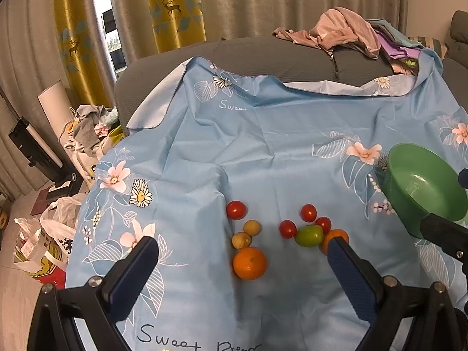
required jaw opening for the large orange near <250, 263> ... 4 cm
the light blue floral cloth near <216, 136> ↔ the red tomato near <236, 209> distance ... 23 cm
